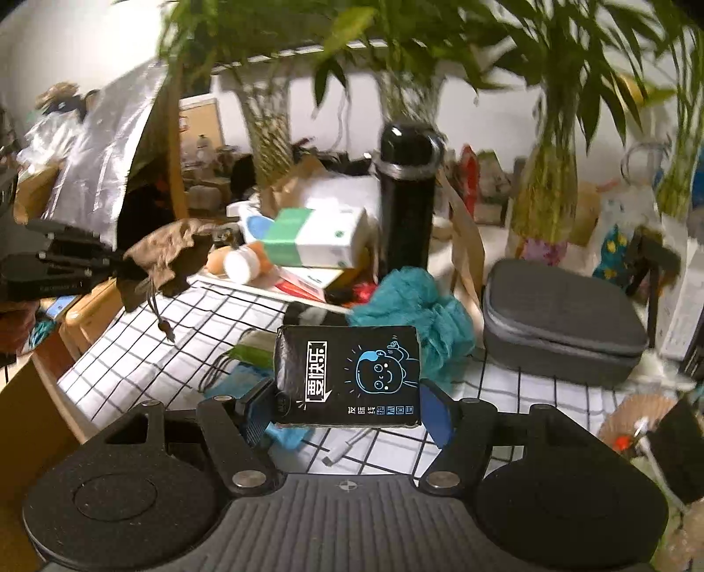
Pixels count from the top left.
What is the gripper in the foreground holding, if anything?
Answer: A black pack with a blue and white cartoon face
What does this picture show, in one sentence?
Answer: It shows a gripper's view of a messy, grid-patterned tabletop with plants in vases behind it, as the gripper holds a small black pack.
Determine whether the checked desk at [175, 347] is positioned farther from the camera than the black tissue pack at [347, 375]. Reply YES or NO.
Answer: YES.
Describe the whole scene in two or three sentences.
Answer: A cluttered table with a white and black grid-patterned cover holds a teal mesh puff, a dark zippered case, a black flask and various boxes and small items. Tall green plants in clear vases stand along the back. In the foreground, a dark gripper holds a small black pack, and another dark gripper on the left holds a brown cloth-like item.
